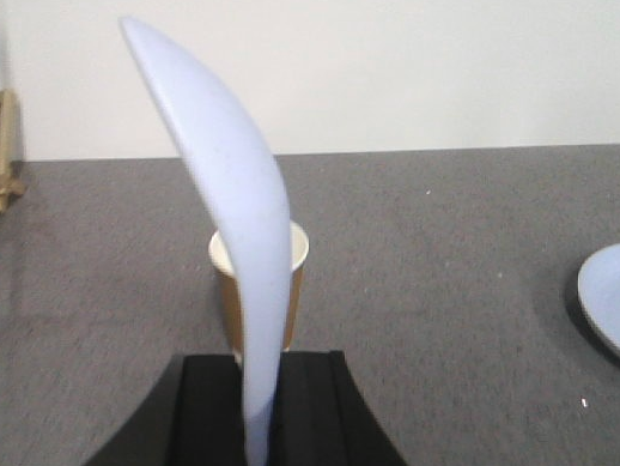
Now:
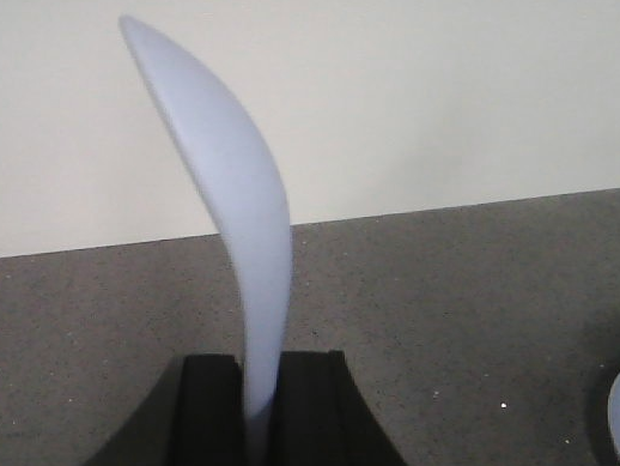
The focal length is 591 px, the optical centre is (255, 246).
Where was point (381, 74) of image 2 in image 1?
[427, 25]
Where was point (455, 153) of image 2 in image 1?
[488, 99]
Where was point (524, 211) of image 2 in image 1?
[546, 154]
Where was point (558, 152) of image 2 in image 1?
[578, 105]
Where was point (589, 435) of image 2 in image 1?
[563, 297]
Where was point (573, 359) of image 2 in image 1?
[563, 252]
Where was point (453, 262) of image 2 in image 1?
[476, 185]
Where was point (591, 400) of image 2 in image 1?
[571, 277]
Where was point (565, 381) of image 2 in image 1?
[552, 264]
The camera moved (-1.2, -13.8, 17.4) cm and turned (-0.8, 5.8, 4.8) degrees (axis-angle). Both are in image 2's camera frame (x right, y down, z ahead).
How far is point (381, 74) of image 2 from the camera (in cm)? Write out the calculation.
Match in image 1: (427, 25)
Lens distortion: small
With the camera's turn undone = (427, 25) rotated by (0.8, -5.8, -4.8) degrees = (346, 10)
Disparity in y = 10 - 74 = -64 px
Pixels from centre = 10 - 246 = -236 px
Depth = (focal length × move down - pixels from centre × move ahead) / disparity = (591 × (-13.8) - (-236) × 17.4) / (-64) = (-8155.8 - (-4106.4)) / (-64) = -4049.4 / (-64) = 63.3 cm
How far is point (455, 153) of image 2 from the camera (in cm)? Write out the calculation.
Match in image 1: (488, 99)
Lens distortion: small
With the camera's turn undone = (488, 99) rotated by (0.8, -5.8, -4.8) degrees = (409, 79)
Disparity in y = 79 - 153 = -74 px
Pixels from centre = 79 - 246 = -167 px
Depth = (focal length × move down - pixels from centre × move ahead) / disparity = (591 × (-13.8) - (-167) × 17.4) / (-74) = (-8155.8 - (-2905.8)) / (-74) = -5250 / (-74) = 70.9 cm
